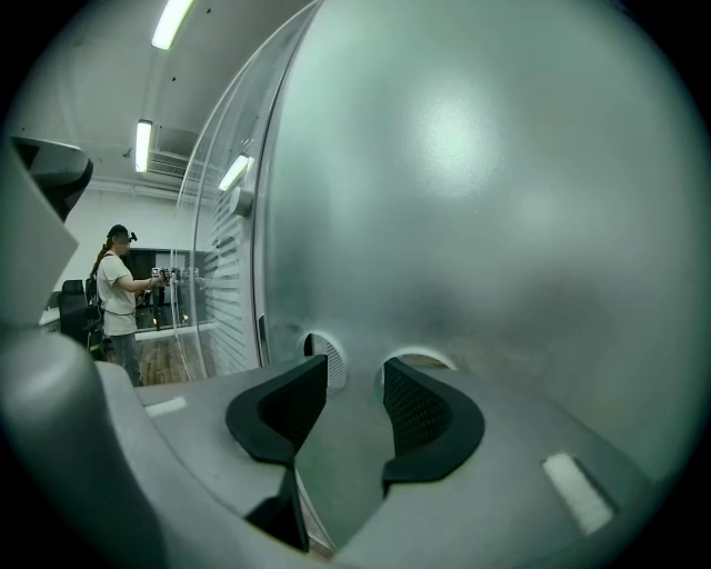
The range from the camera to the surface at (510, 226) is 0.065 meters.
